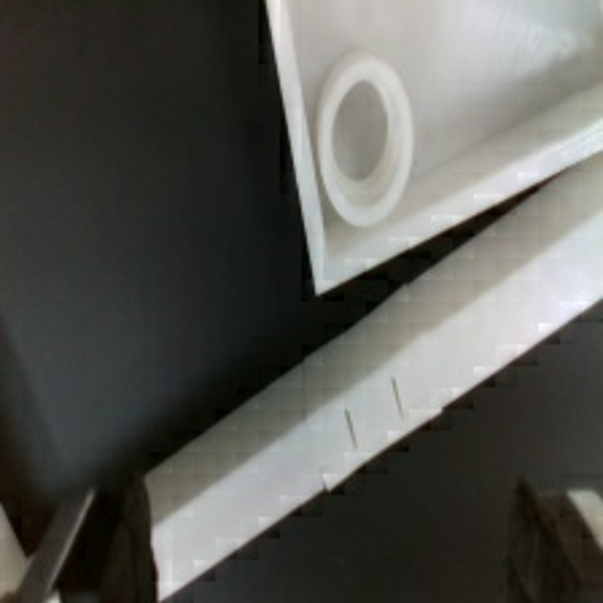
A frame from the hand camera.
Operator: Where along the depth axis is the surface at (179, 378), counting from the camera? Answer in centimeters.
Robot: approximately 19.8 cm
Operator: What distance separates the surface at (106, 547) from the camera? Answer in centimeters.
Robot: approximately 7.3 cm
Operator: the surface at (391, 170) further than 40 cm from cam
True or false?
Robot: false
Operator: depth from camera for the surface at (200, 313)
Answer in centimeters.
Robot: approximately 19.2 cm
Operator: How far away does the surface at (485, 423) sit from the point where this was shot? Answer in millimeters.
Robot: approximately 209 mm
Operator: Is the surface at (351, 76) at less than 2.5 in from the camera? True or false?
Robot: false
